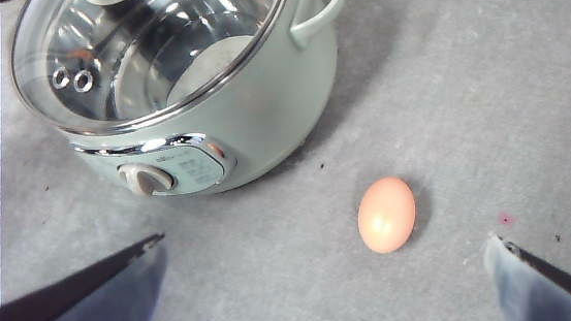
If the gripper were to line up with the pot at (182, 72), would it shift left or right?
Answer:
left
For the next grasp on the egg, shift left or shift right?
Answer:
right
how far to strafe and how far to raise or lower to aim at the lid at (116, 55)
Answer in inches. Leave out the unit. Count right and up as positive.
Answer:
-8.0, +0.2
